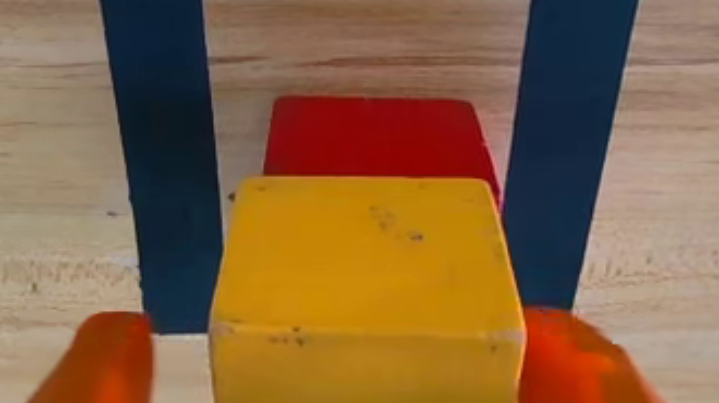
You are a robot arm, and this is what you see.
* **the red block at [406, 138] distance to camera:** 16 cm
